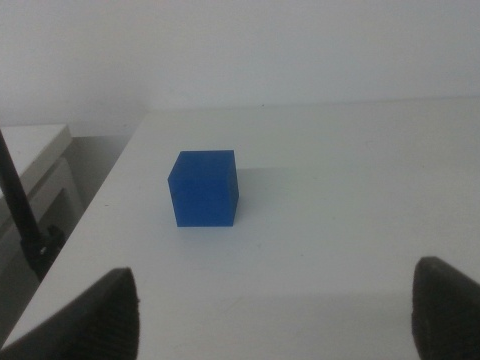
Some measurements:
Q1. If the end effector travels 20 inches straight along where it's pointed, does it stop short of the thin dark pole at (0, 159)?
A1. no

Q2. Is the thin dark pole at (0, 159) leftward or rightward of the gripper?
A2. left

